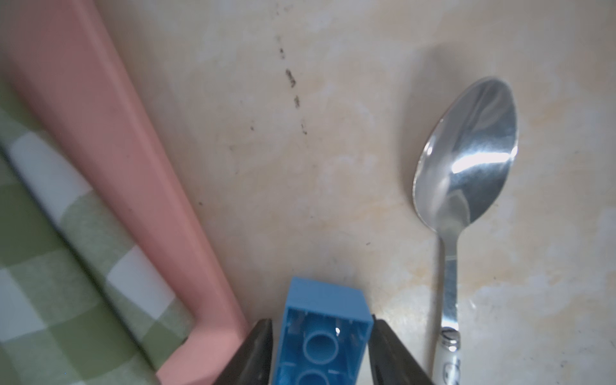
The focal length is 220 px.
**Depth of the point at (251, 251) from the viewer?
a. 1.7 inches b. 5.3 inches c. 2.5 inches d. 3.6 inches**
d

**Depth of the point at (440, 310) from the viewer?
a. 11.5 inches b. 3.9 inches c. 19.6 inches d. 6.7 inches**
b

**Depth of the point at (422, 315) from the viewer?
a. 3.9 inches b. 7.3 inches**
a

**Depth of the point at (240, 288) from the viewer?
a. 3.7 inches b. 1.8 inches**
a

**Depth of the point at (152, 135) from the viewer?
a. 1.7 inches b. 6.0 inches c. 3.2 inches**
c

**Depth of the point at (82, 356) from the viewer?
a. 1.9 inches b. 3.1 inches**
b

